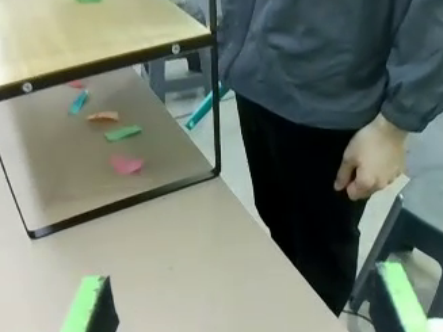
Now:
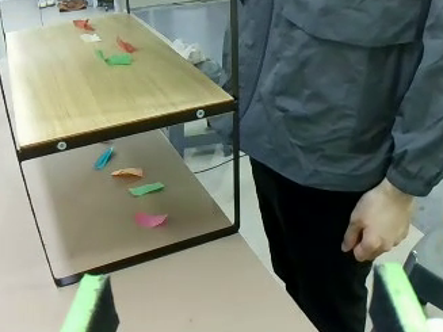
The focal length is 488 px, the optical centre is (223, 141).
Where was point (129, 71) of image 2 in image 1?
[100, 7]
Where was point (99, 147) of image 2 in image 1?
[73, 90]
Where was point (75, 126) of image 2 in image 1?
[42, 66]
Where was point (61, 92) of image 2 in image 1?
[28, 32]
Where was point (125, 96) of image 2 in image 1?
[96, 33]
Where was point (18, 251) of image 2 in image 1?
out of view
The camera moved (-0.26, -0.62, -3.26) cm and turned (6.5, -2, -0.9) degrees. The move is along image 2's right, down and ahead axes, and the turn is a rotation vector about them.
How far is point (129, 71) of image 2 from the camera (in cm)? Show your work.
Match in image 1: (100, 7)
Lens distortion: too large to triangulate
Depth ≈ 52.8 cm
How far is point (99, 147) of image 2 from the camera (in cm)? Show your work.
Match in image 1: (73, 90)
Lens distortion: too large to triangulate
Depth ≈ 71.0 cm
